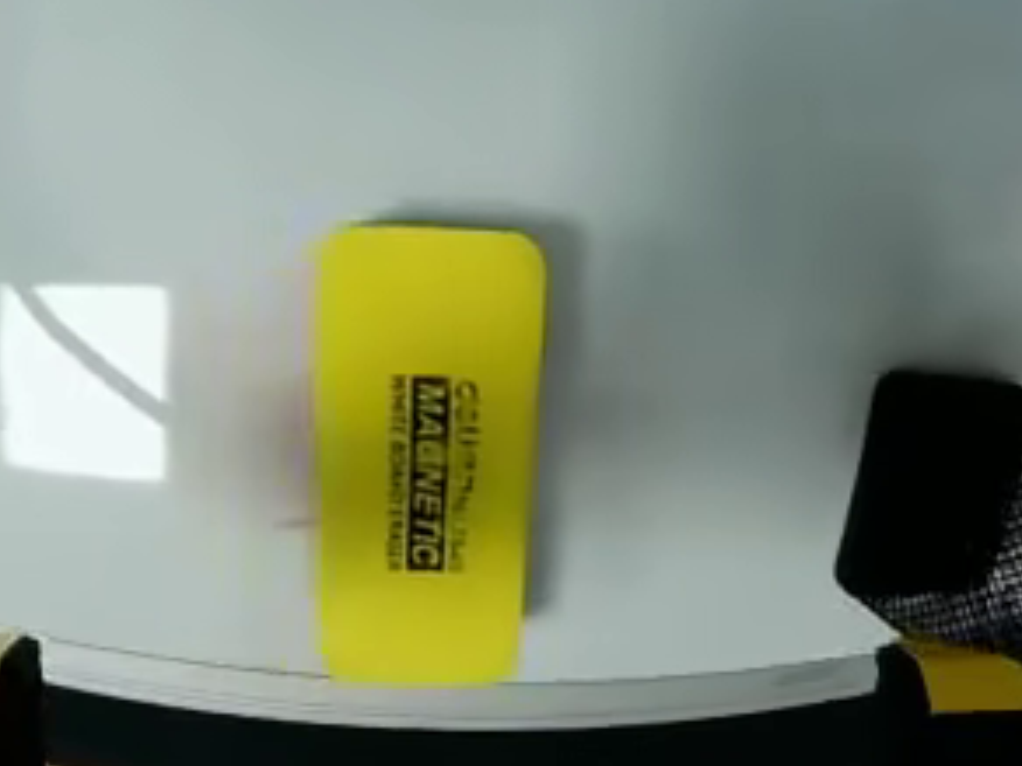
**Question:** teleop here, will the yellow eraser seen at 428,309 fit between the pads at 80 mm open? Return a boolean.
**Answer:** true

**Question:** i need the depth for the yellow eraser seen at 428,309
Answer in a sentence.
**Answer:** The yellow eraser seen at 428,309 is at a depth of 0.157 m.

